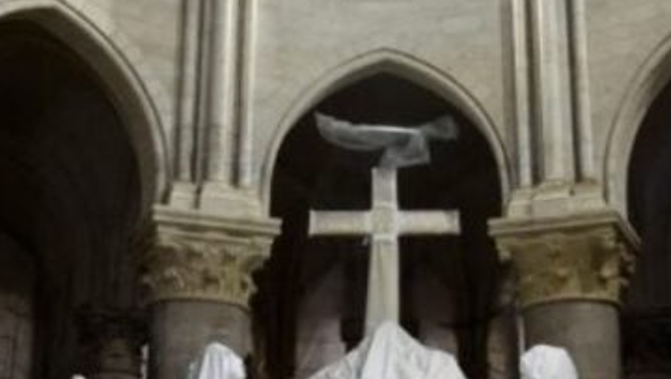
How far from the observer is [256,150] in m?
16.0

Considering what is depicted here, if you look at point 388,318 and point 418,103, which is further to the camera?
point 418,103

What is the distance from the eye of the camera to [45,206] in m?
20.7

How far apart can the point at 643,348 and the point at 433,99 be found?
13.7ft

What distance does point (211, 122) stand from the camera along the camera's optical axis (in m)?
15.8

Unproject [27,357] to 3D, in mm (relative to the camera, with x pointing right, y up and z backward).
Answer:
(-4426, -2406, -21288)

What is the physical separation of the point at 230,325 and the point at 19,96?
19.5ft

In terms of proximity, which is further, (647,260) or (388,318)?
(647,260)

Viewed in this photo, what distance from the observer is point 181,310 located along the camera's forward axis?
15.0 meters

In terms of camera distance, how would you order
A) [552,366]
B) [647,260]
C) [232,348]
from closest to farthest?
[552,366]
[232,348]
[647,260]

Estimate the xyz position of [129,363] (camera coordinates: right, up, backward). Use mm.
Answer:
(-2596, -2185, -18679)

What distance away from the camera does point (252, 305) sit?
832 inches

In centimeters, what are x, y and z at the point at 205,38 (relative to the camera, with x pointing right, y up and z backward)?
(-143, 166, -1620)

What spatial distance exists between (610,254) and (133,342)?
6.70 meters

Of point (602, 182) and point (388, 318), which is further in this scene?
point (602, 182)

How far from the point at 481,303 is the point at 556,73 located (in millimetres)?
6365

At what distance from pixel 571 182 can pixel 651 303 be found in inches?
166

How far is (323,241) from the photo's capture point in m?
21.5

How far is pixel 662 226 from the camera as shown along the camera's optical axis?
778 inches

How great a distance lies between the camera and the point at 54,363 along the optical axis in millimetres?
20258

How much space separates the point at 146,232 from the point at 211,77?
1.90 metres

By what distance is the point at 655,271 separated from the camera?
19335 millimetres

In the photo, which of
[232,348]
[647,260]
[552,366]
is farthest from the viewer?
[647,260]
